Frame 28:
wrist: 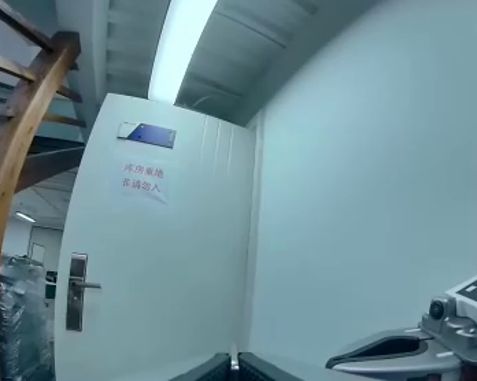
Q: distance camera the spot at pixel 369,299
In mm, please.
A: 474
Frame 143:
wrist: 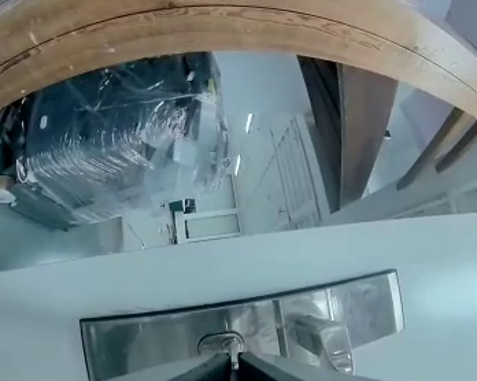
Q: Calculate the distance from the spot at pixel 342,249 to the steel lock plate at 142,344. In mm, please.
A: 216
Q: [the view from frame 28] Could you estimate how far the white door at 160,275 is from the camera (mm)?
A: 854
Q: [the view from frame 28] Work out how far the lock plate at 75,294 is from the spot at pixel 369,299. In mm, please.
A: 1111
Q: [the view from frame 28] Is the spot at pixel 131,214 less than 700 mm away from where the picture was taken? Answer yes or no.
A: No.
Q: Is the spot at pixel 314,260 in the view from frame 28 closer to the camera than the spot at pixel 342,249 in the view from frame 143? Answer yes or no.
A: No.
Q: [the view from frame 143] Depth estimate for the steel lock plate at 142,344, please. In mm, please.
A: 131
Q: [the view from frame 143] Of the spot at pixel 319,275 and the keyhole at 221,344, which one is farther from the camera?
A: spot at pixel 319,275
